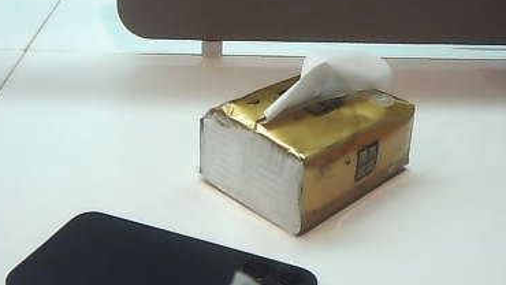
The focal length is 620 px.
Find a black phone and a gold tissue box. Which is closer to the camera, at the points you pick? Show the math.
Black phone: pixel (116, 277), depth ≈ 34.6 cm
Gold tissue box: pixel (298, 167), depth ≈ 38.9 cm
Compare the depths: 34.6 < 38.9
Answer: black phone
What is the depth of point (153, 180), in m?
0.46
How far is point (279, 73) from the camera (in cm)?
66.7
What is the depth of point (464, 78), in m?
0.69
